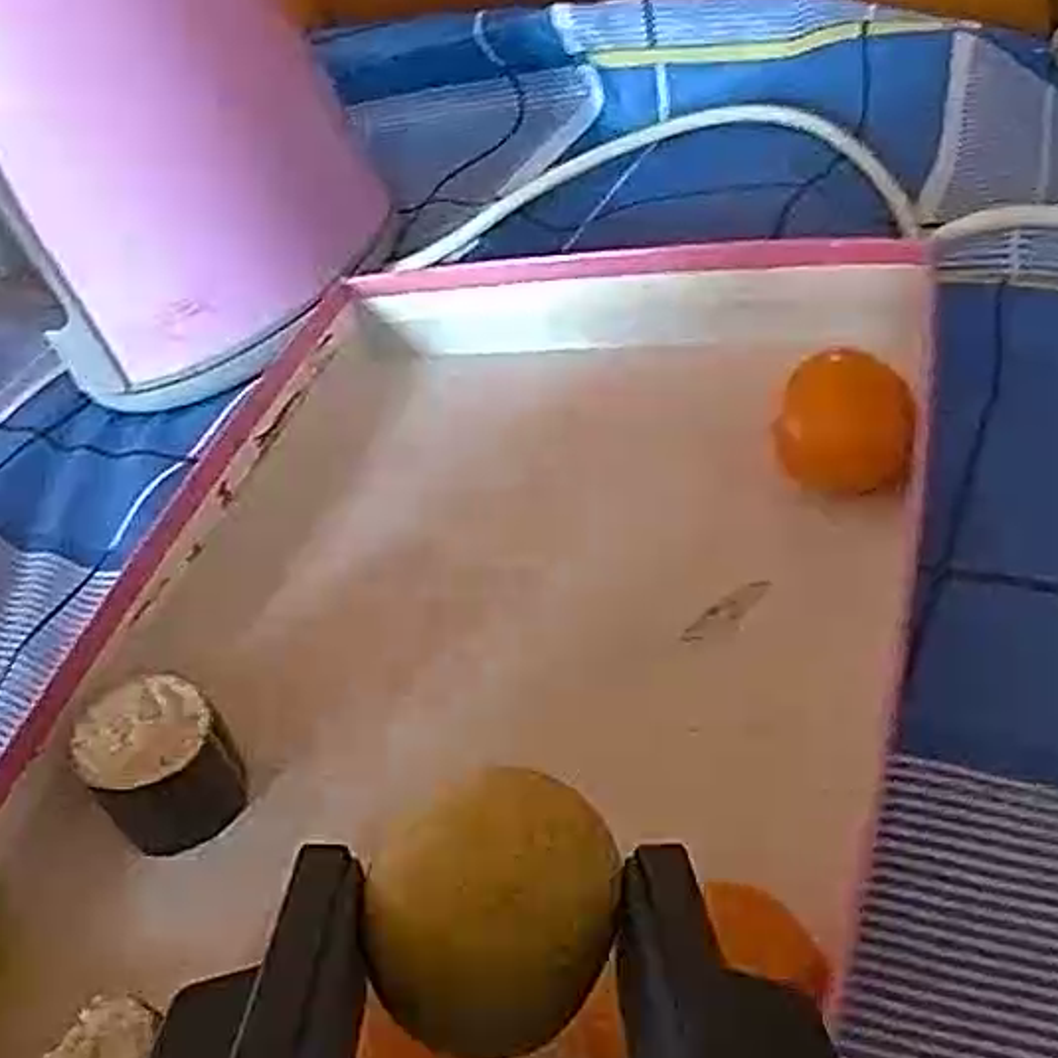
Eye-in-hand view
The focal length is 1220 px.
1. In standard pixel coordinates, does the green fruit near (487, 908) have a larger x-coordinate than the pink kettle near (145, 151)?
Yes.
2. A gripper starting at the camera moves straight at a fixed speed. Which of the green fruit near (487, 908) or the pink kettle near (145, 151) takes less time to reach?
The green fruit.
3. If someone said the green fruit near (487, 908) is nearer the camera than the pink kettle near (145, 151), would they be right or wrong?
Right.
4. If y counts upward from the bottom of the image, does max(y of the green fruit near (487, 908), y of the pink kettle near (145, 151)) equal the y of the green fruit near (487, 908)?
No.
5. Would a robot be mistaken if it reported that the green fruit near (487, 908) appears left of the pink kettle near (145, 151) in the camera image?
Yes.
